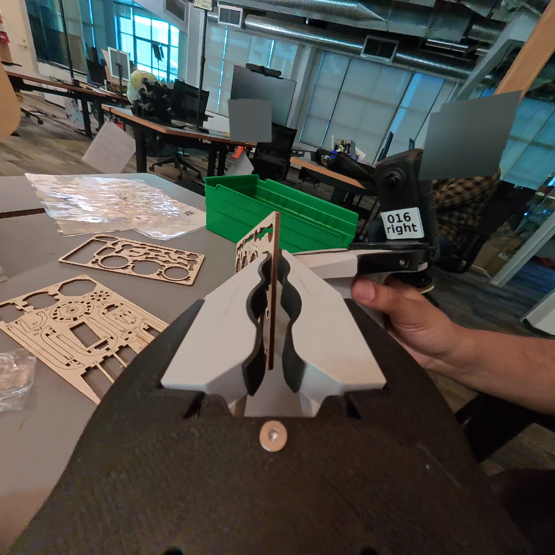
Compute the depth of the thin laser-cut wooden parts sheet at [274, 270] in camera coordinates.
Around 13.1 centimeters
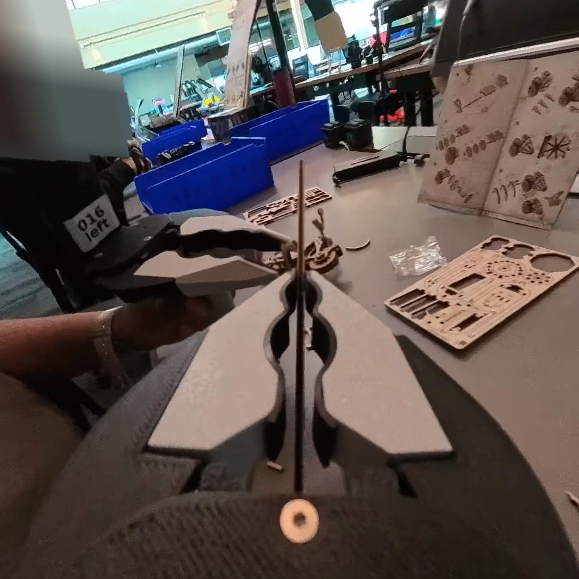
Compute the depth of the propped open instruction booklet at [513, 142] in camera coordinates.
Around 36.2 centimeters
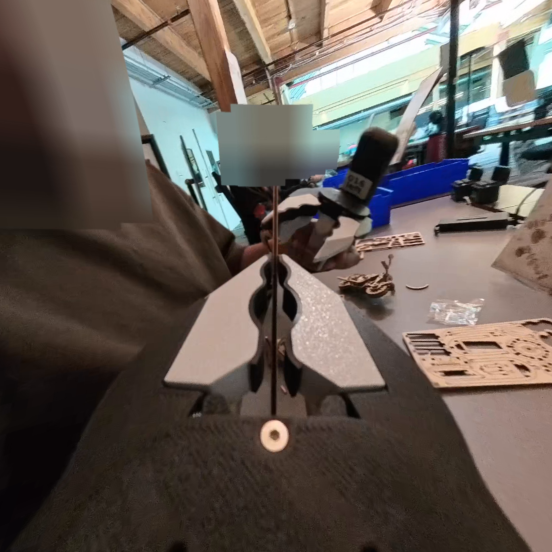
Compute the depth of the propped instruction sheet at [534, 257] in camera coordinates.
Around 33.7 centimeters
